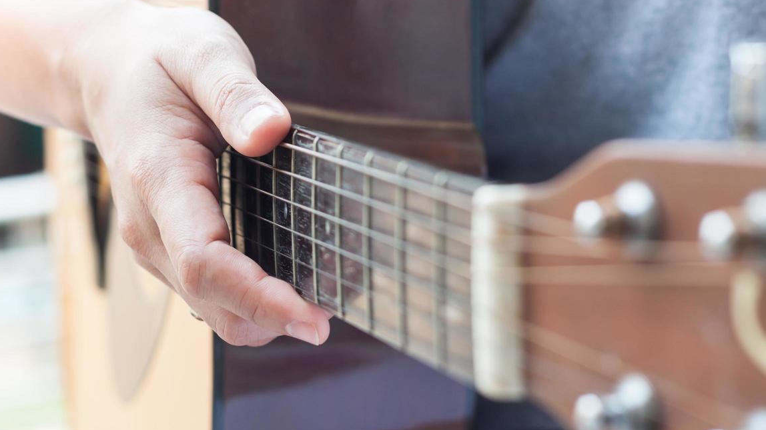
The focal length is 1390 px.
[INFO] point-to-point distance the tuning peg at (620, 414)–the guitar neck at (361, 239): 9.8 cm
[INFO] nearer the camera, the tuning peg at (620, 414) or the guitar neck: the tuning peg
[INFO] the guitar neck width estimate: 4.9 cm
